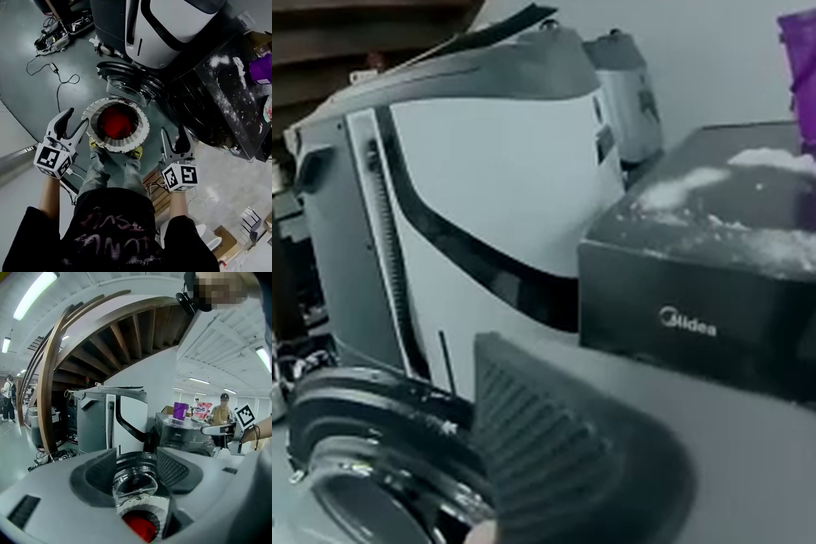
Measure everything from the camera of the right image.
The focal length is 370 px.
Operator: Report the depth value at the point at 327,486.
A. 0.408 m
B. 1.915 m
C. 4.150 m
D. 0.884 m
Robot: A
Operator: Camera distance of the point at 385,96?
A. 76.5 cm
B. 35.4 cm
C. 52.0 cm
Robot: C
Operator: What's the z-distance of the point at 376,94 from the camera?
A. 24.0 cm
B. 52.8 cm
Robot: B
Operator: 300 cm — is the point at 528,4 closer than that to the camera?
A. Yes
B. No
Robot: A
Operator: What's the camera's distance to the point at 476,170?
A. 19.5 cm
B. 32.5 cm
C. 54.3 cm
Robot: C
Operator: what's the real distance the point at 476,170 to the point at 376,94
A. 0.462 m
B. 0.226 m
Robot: B
